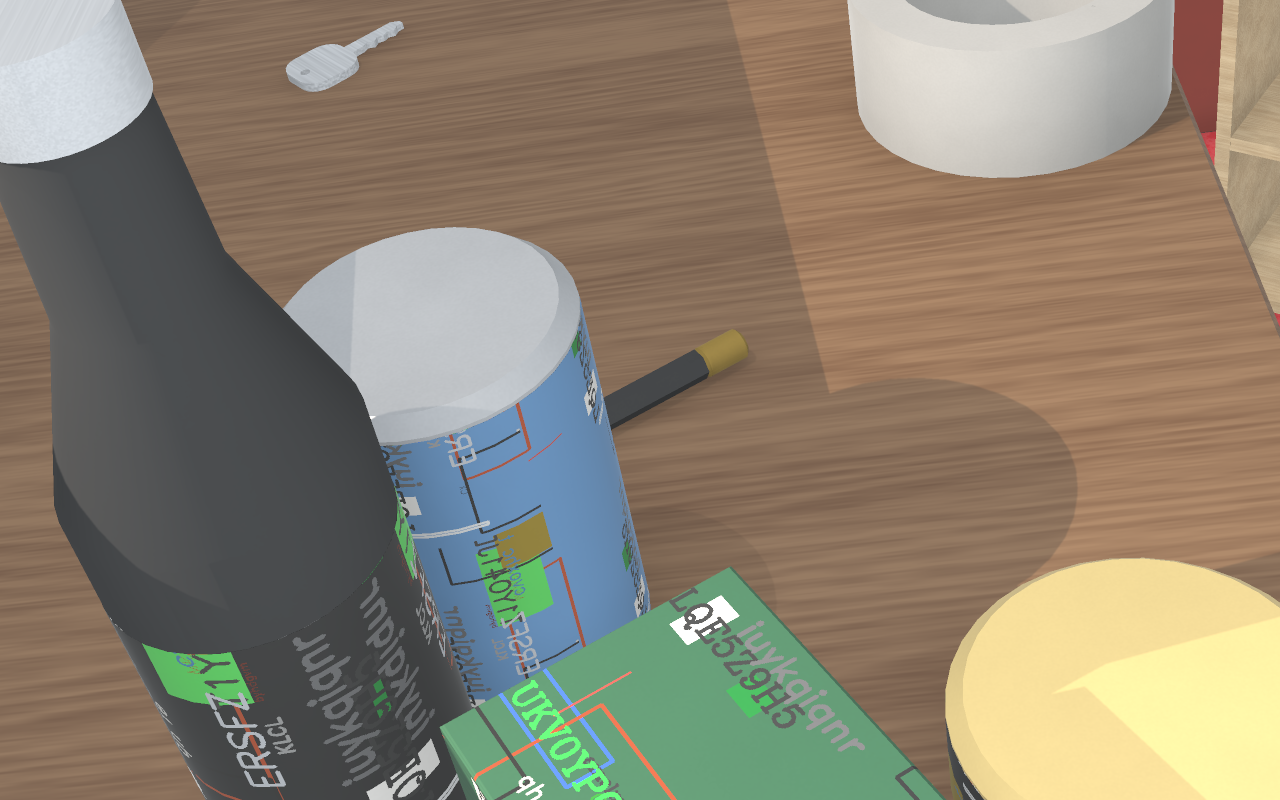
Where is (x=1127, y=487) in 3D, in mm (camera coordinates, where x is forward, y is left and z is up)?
(486, -130, -23)

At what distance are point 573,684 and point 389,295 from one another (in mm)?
118

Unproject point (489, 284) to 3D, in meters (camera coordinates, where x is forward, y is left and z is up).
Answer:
(0.414, 0.034, 0.026)

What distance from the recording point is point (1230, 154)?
1794 millimetres

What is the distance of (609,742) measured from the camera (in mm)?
327

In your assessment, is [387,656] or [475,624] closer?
[387,656]

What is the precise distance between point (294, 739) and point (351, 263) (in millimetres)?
124

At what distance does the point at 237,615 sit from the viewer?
32.9cm

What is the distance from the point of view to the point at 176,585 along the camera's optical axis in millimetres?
323

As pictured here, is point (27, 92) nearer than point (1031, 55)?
Yes

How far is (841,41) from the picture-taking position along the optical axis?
2.216ft

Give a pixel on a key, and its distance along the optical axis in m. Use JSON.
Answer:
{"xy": [335, 60], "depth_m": 0.719}

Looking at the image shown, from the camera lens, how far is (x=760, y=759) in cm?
31.9

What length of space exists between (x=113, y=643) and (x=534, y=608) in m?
0.146

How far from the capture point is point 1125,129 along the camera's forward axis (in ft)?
1.950

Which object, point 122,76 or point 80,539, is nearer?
point 122,76

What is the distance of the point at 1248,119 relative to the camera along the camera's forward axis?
5.894ft

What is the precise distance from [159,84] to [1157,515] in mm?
447
